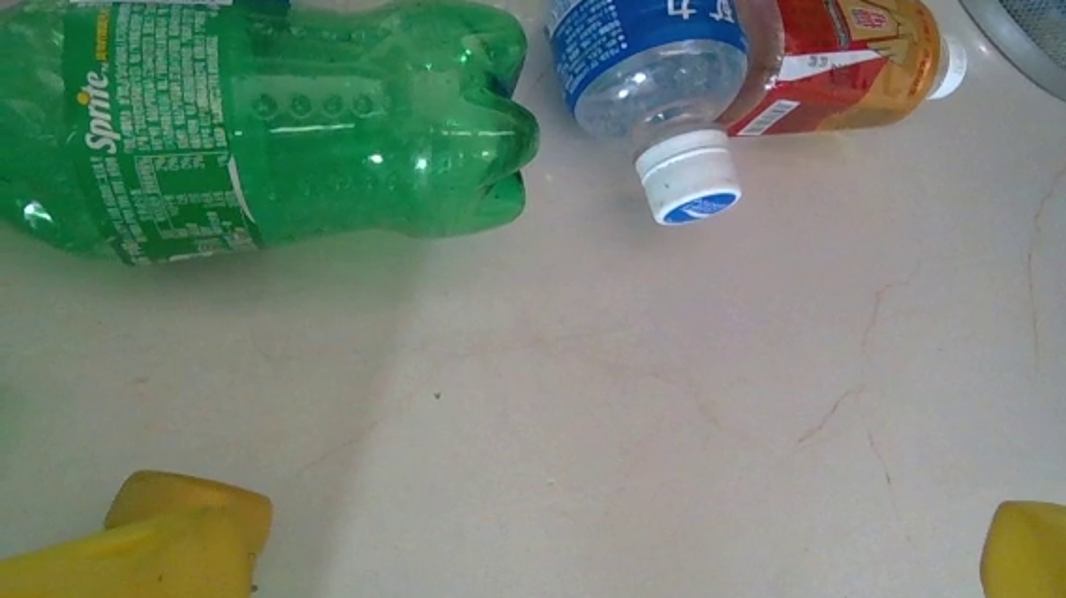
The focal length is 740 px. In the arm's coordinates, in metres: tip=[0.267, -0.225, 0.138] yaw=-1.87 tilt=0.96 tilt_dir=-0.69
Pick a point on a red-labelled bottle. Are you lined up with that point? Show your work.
Red-labelled bottle: at (849, 55)
Going straight down, the gripper lands at: (391, 567)
Error right in the image ≈ 0.132 m
Error up in the image ≈ 0.170 m
Image right, in the arm's axes = (cos(yaw), sin(yaw)) = (cos(-1.87), sin(-1.87)) = (-0.295, -0.956)
Image up, in the arm's axes = (-sin(yaw), cos(yaw)) = (0.956, -0.295)
Move = error right × image right + error up × image up = 0.132 × (-0.295, -0.956) + 0.170 × (0.956, -0.295) = (0.124, -0.176) m
New position = tip + move = (0.267, -0.225) + (0.124, -0.176) = (0.391, -0.401) m
Length of the move = √(0.124² + (-0.176)²) = 0.215 m
Lined up (within 0.02 m)? 0.215 ≥ 0.02, so no
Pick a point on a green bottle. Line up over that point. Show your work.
Green bottle: at (177, 128)
Going straight down, the gripper lands at: (391, 567)
Error right in the image ≈ -0.066 m
Error up in the image ≈ 0.080 m
Image right, in the arm's axes = (cos(yaw), sin(yaw)) = (cos(-1.87), sin(-1.87)) = (-0.295, -0.956)
Image up, in the arm's axes = (-sin(yaw), cos(yaw)) = (0.956, -0.295)
Move = error right × image right + error up × image up = -0.066 × (-0.295, -0.956) + 0.080 × (0.956, -0.295) = (0.096, 0.039) m
New position = tip + move = (0.267, -0.225) + (0.096, 0.039) = (0.363, -0.186) m
Length of the move = √(0.096² + 0.039²) = 0.104 m
Lined up before moving (within 0.02 m)? 0.104 ≥ 0.02, so no
